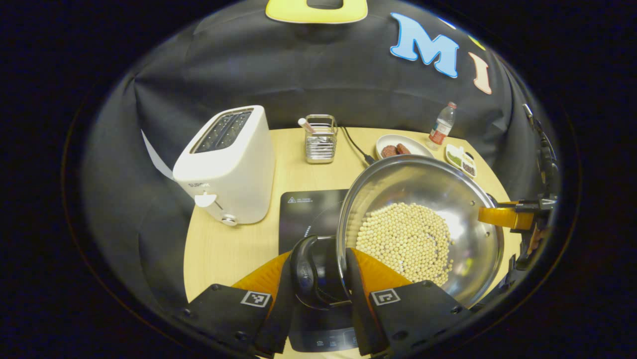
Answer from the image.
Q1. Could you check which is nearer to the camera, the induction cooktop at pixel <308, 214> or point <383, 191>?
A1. Between point <383, 191> and the induction cooktop at pixel <308, 214>, the nearer to the camera turns out to be point <383, 191>.

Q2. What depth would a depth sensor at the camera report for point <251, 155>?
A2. The distance between the lens and point <251, 155> is 23.2 centimeters.

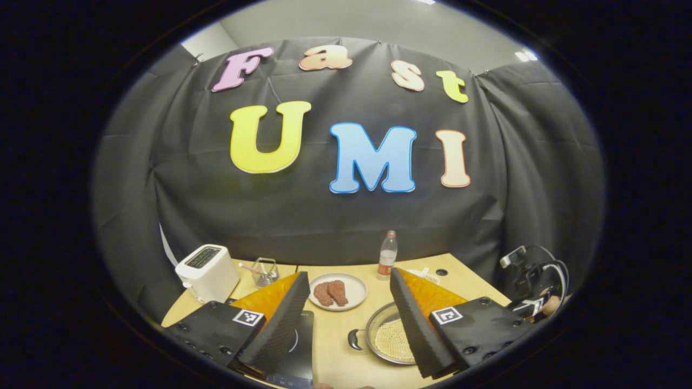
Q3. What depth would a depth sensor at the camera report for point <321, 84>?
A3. The distance between the lens and point <321, 84> is 58.0 centimeters.

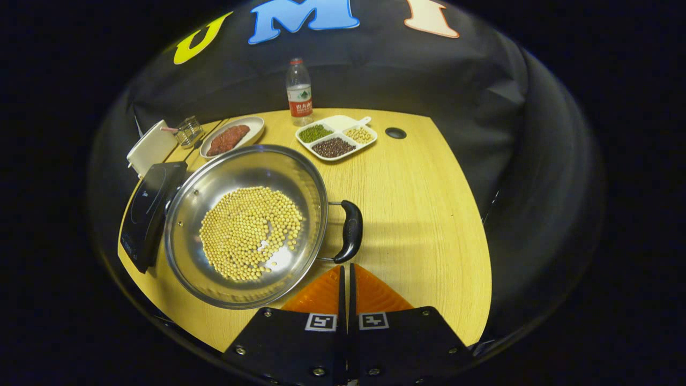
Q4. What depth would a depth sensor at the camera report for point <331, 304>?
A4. The distance between the lens and point <331, 304> is 8.5 centimeters.

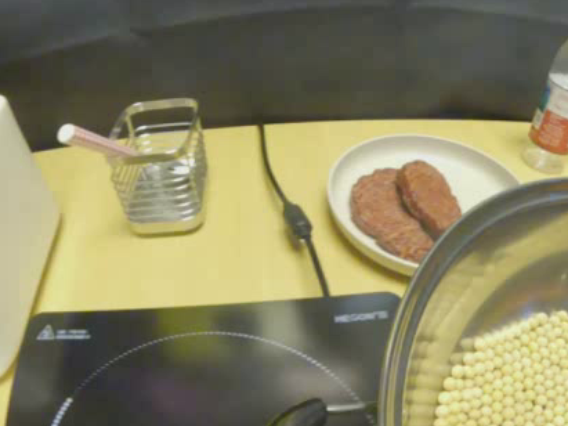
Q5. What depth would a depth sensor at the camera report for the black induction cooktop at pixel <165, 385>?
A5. The distance between the lens and the black induction cooktop at pixel <165, 385> is 25.3 centimeters.

